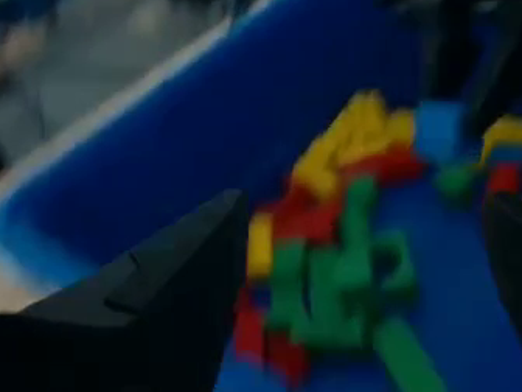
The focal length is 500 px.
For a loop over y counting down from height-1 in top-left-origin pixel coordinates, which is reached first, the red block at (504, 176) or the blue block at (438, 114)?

the red block

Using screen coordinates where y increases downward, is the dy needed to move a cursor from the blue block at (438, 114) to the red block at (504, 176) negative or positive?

positive

